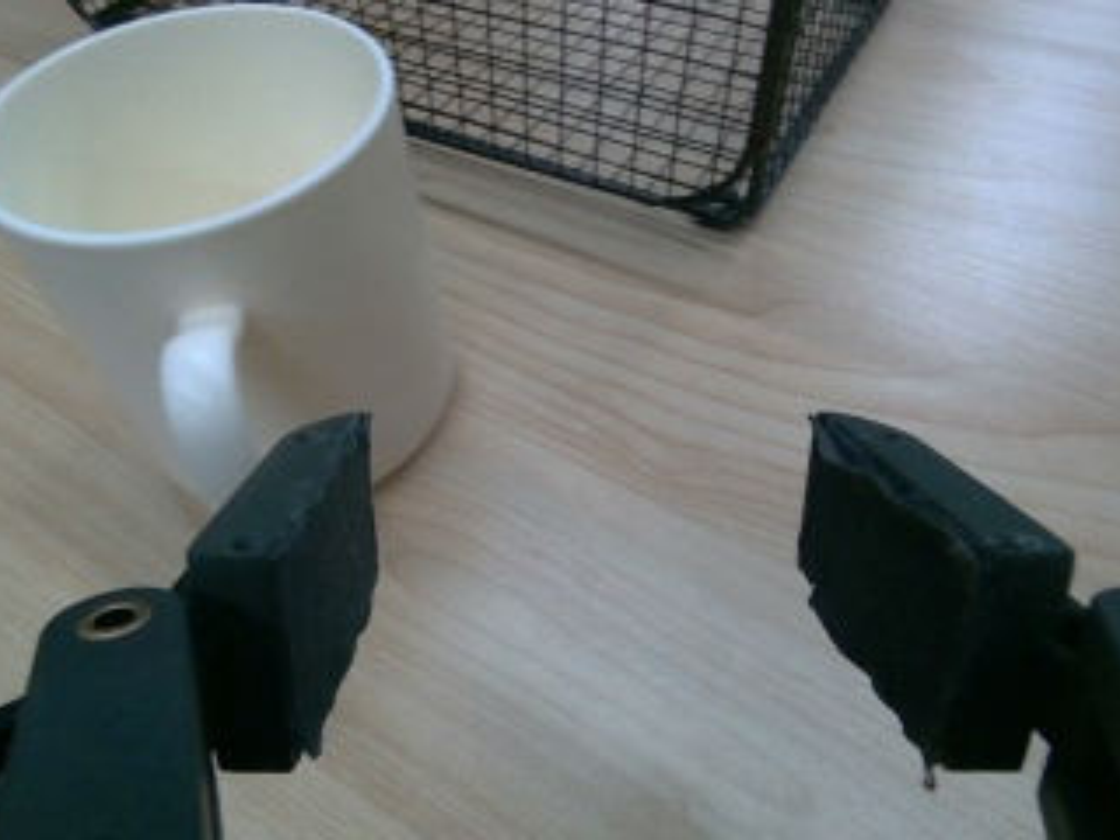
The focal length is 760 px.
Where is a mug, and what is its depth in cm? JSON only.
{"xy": [208, 239], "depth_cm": 12.4}
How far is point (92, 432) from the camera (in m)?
0.214
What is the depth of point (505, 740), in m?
0.159
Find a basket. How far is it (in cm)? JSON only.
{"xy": [610, 89], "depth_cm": 30.0}
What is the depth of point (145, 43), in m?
0.164
